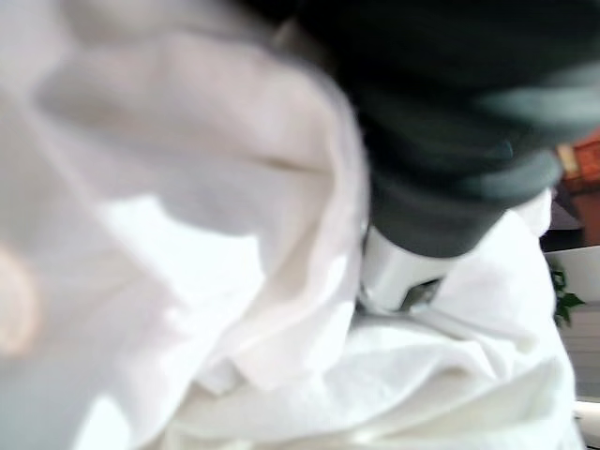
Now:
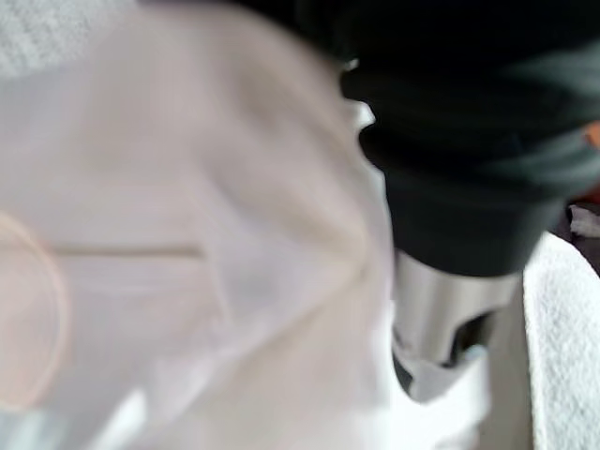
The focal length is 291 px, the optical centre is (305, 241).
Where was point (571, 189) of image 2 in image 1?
on the gripper
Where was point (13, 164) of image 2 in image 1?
out of view
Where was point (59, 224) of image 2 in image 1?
out of view
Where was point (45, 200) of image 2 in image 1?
out of view
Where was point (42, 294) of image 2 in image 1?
out of view
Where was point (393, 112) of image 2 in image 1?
on the gripper
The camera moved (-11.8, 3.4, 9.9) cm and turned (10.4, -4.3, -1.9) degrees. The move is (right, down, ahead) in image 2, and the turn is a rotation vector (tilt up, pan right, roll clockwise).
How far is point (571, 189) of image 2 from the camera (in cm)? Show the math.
In image 1: it moves with the camera, so can't triangulate
Estimated depth ~ 5.8 cm
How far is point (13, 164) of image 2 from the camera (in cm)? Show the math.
In image 1: out of view, so can't triangulate
Estimated depth ~ 12.8 cm
